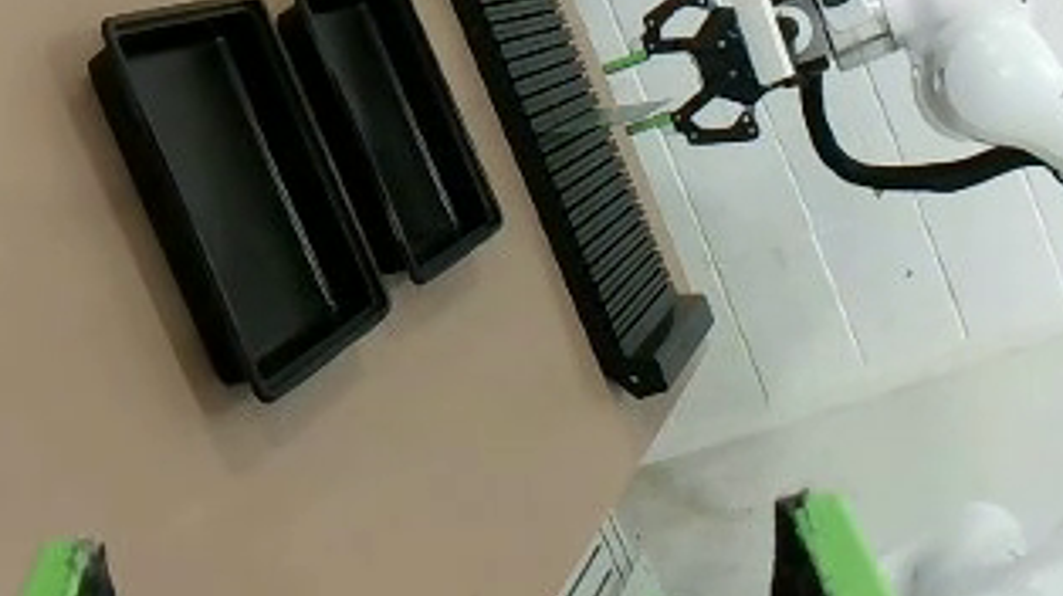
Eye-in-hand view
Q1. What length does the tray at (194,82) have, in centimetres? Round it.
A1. 19

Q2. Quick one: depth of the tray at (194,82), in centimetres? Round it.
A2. 62

